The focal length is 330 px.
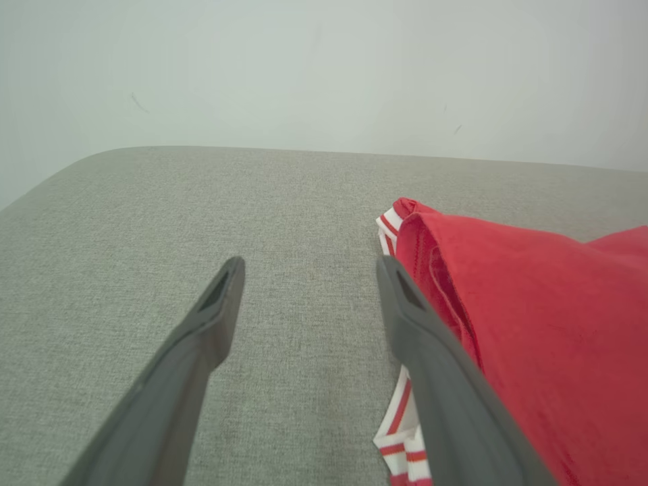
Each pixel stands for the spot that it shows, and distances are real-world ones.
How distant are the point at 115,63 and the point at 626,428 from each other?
2.469 ft

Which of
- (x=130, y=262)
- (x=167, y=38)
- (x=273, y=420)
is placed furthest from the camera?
(x=167, y=38)

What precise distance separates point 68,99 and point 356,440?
0.733 metres

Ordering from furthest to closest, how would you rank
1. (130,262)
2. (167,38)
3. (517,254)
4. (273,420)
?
(167,38)
(130,262)
(517,254)
(273,420)

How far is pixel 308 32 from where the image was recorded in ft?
1.781

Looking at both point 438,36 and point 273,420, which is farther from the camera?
point 438,36

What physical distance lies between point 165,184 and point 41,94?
46.7 cm

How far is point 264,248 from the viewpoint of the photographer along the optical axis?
0.251 m

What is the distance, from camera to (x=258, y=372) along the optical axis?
0.174 m

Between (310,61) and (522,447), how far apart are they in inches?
24.41

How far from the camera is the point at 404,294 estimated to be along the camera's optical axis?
8.9cm

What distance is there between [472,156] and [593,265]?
1.724ft

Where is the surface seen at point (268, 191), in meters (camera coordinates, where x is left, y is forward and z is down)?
(0.055, 0.328, -0.051)

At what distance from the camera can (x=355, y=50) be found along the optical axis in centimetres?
55.9

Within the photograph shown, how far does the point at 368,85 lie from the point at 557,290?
0.512 m

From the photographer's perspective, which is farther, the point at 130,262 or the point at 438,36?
the point at 438,36

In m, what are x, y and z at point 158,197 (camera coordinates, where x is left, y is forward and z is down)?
(0.162, 0.313, -0.045)

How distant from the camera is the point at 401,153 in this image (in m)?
0.650

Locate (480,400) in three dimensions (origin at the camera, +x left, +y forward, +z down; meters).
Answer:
(-0.030, 0.061, 0.030)

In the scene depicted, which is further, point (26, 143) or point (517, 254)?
point (26, 143)

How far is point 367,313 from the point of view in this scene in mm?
209

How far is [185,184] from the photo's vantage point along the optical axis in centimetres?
33.7

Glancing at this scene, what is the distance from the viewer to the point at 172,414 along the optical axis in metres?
0.059
